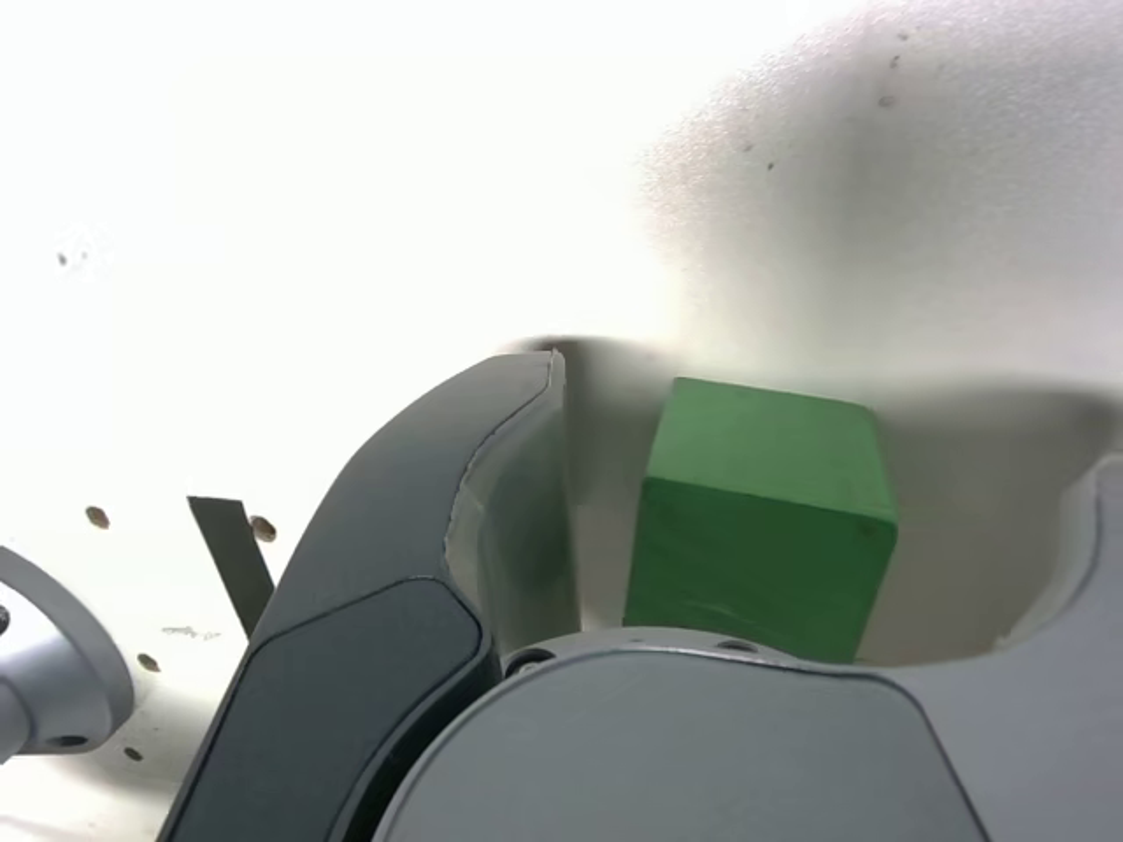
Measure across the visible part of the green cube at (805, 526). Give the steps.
True span ≈ 3.9 cm
Endpoints: (641, 499), (896, 541)
Span in the image = sqrt((896 - 641)^2 + (541 - 499)^2) = 258 px
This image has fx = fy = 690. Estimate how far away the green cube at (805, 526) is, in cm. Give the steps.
Distance = focal length * true span / span in the image = 690 * 3.9 / 258 = 10.4 cm
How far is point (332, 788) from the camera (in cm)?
5.7
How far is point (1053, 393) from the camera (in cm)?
12.5
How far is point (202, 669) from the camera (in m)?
0.243
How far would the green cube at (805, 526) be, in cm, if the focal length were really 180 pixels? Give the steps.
Distance = focal length * true span / span in the image = 180 * 3.9 / 258 = 2.7 cm
